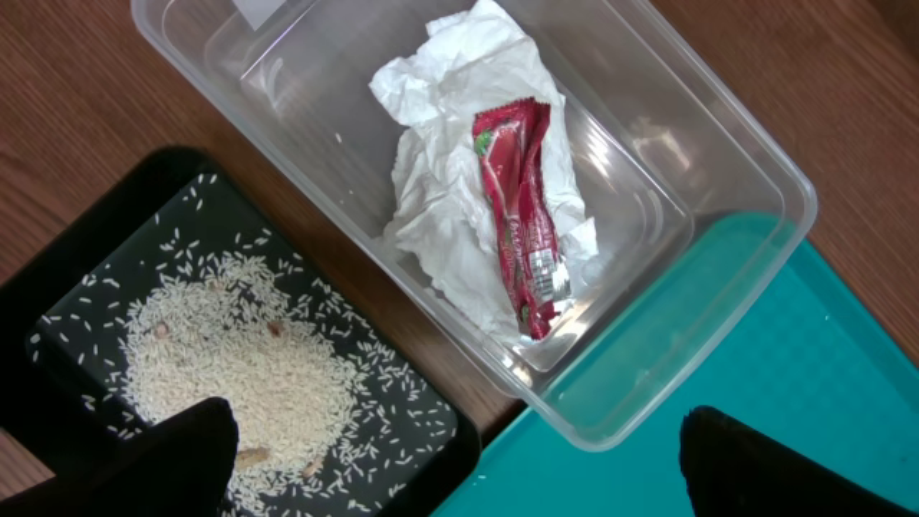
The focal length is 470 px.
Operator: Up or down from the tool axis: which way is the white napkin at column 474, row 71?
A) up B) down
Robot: A
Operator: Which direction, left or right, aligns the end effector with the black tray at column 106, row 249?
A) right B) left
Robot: B
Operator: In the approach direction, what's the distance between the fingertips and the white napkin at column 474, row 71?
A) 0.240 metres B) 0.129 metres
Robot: A
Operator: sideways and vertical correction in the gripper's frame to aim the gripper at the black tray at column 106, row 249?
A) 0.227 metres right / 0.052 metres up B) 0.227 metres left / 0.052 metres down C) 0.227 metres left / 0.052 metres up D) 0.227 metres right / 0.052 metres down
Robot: B
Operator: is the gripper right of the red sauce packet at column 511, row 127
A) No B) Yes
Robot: A
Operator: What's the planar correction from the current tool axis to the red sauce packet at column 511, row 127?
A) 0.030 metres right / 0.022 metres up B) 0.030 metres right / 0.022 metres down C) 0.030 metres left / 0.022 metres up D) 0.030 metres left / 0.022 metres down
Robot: A
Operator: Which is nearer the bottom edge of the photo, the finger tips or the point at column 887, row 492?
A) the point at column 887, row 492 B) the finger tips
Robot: A
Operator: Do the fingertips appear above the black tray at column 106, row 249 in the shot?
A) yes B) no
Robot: B
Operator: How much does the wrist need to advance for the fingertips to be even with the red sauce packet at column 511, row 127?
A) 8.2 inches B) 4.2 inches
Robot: A
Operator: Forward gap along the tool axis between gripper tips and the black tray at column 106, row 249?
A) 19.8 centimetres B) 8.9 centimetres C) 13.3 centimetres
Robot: A
